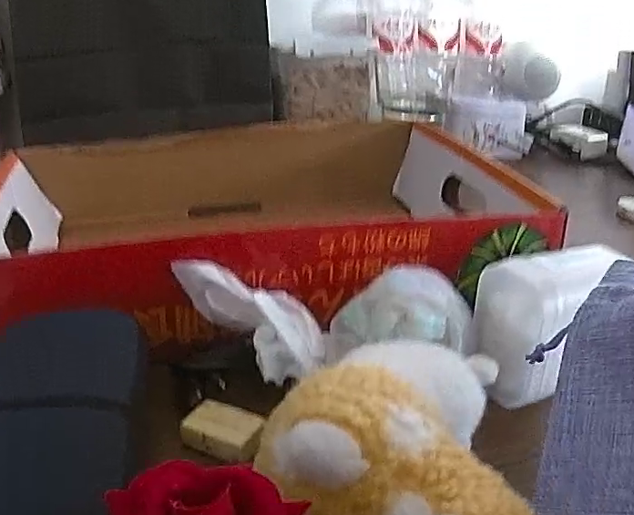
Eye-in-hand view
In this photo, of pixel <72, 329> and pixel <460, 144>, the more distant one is pixel <460, 144>.
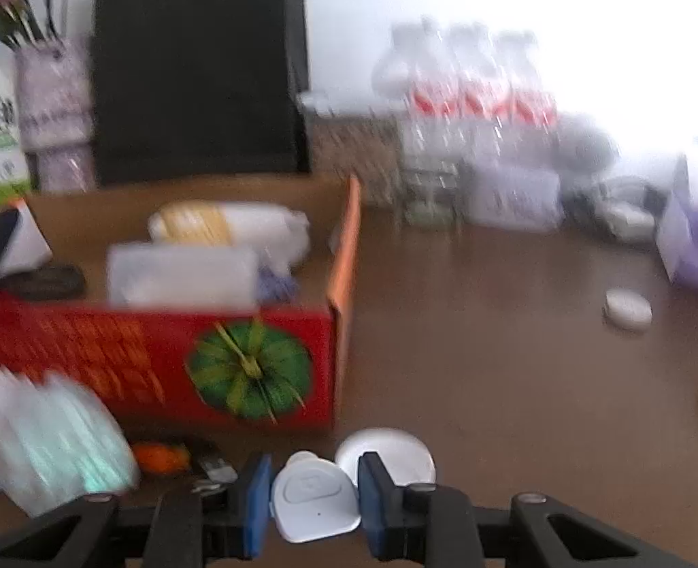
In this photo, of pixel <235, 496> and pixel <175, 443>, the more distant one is pixel <175, 443>.
